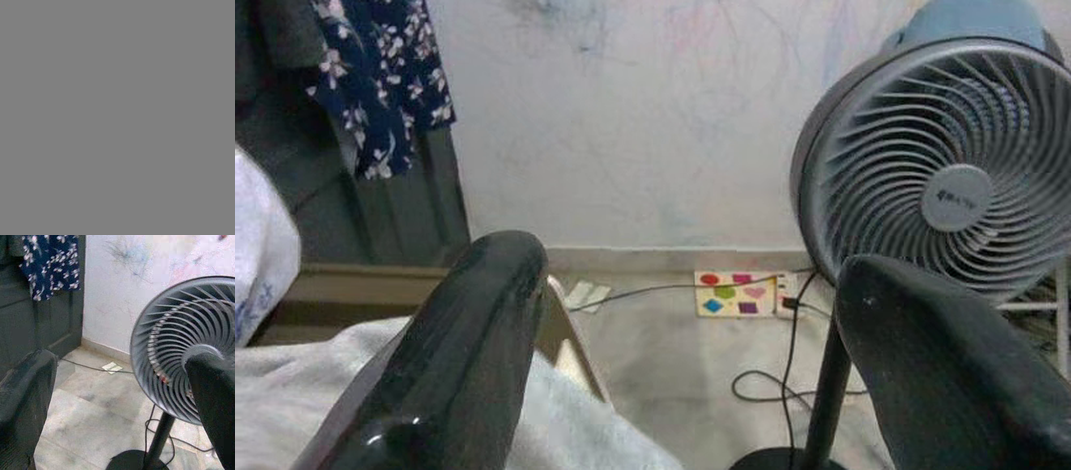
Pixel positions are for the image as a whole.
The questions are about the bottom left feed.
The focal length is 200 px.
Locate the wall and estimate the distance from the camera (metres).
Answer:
[155, 264], 1.097 metres

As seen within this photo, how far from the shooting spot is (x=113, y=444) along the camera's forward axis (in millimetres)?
897

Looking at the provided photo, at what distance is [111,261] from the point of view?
3.867ft

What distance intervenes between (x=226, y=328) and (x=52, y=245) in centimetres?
87.9

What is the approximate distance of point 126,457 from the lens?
838 millimetres

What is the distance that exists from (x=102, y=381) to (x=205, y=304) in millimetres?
968

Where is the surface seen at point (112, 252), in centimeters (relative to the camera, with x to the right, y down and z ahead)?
(-3.1, -58.4, 115.7)

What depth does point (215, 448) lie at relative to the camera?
0.265 feet

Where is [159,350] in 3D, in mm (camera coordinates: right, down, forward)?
(75, -3, 361)

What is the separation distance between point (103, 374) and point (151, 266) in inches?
27.34

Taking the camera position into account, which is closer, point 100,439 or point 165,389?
point 165,389

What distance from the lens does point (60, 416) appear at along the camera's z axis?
0.976 meters

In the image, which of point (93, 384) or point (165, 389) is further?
point (93, 384)

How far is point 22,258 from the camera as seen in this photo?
2.542ft

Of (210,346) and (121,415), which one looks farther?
(121,415)

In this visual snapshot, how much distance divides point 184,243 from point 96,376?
0.871 metres

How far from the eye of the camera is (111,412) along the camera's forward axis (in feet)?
3.400

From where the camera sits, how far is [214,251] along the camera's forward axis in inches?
38.45
